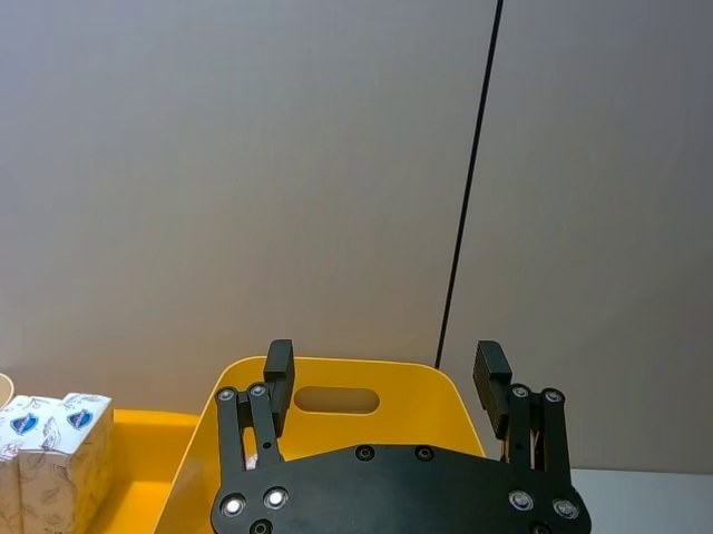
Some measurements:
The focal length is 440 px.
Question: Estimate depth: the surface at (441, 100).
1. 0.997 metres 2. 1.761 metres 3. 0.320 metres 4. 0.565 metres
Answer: 3

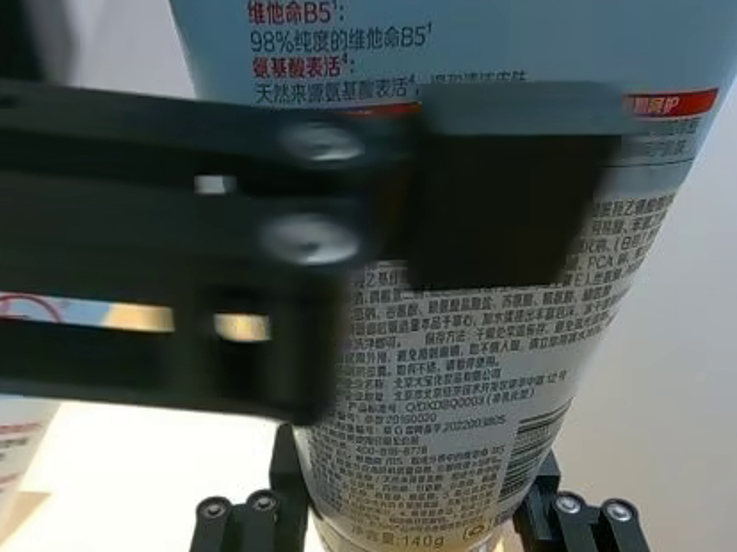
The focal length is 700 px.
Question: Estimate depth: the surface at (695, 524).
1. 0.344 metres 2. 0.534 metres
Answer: 1

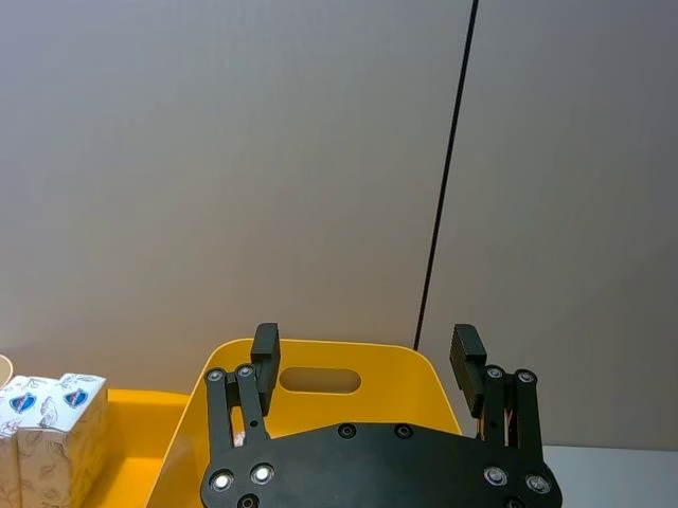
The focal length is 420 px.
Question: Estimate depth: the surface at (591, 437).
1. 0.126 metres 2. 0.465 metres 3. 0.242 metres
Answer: 2

